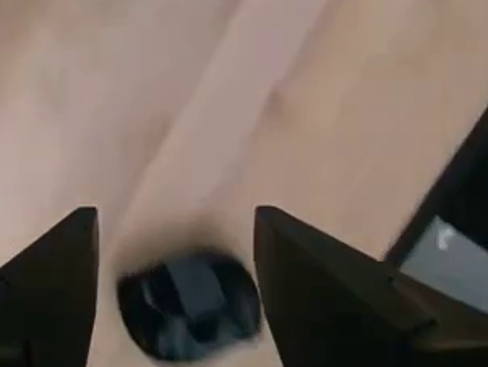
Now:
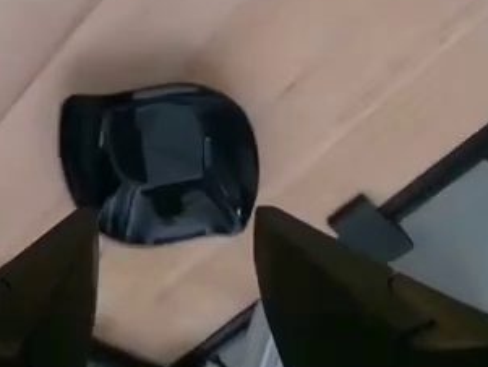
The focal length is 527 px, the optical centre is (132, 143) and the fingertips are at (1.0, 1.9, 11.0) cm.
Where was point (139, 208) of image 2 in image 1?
[182, 336]
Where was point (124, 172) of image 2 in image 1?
[167, 312]
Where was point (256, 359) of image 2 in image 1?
out of view
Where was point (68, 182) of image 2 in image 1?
[133, 335]
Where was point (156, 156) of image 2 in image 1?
[188, 300]
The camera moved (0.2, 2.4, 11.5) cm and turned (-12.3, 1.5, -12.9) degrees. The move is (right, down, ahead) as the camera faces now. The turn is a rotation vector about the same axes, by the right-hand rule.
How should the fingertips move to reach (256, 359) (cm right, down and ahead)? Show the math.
Match in image 1: out of view, so can't triangulate
Estimated depth: about 29.9 cm
Right of the camera = (x - centre x) * depth / focal length = (256 - 132) * 29.9 / 527 = 7.0 cm
Down from the camera = (y - centre y) * depth / focal length = (359 - 143) * 29.9 / 527 = 12.3 cm
From the fingertips = (right, down, depth) - fingertips = (7.0, 12.3, 29.9) - (1.0, 1.9, 11.0) = (6.0, 10.4, 18.9) cm
Between the fingers? no
